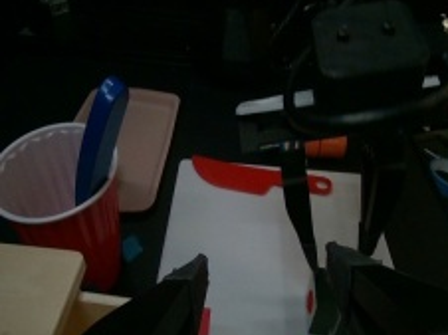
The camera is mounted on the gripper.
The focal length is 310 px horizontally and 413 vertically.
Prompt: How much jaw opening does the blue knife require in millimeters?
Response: around 22 millimetres

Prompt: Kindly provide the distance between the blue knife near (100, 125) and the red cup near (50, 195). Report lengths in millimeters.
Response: around 131 millimetres

